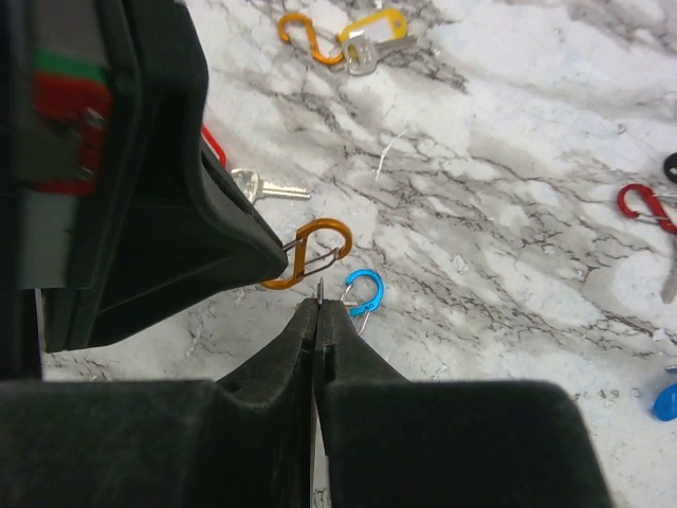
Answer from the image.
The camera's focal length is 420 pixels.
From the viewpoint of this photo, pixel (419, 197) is 26 centimeters away.
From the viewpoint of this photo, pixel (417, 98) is 27 centimeters away.
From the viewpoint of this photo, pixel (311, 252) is 25 centimeters away.
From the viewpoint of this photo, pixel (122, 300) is 12 centimeters away.
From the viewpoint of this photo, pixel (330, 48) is 28 centimeters away.
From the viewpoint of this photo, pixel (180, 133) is 7 centimeters away.
